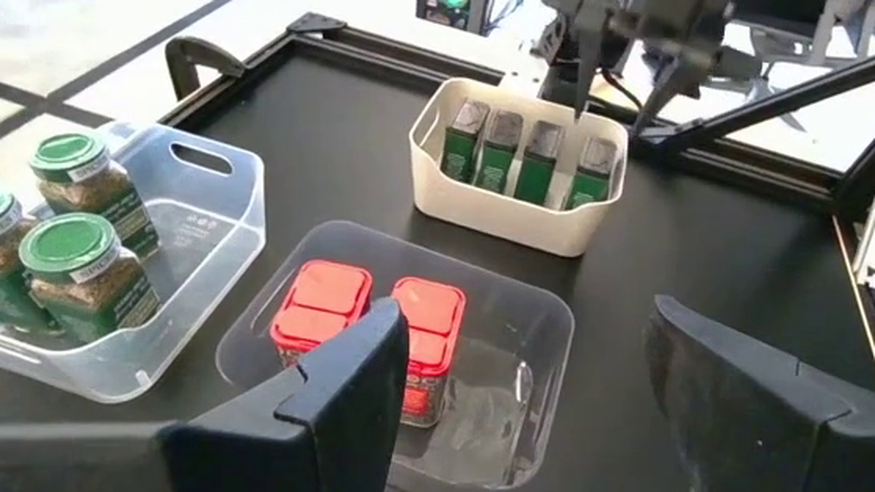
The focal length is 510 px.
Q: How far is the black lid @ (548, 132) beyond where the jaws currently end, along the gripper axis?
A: Ignoring sideways offset, the black lid @ (548, 132) is ahead of the fingertips along the approach axis by 39.3 cm.
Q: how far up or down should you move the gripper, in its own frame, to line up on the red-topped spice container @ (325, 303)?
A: For the arm to point straight at the red-topped spice container @ (325, 303), its up/down shift in the tool frame is 9.1 cm down.
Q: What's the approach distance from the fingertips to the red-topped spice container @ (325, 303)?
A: The remaining forward travel before the fingers are even with the red-topped spice container @ (325, 303) is 18.5 cm.
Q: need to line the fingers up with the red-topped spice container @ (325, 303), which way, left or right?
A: To grasp the red-topped spice container @ (325, 303), the jaws have to slide left.
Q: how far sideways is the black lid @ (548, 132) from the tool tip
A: The off-center distance of the black lid @ (548, 132) from the gripper centerline is 5.5 cm right.
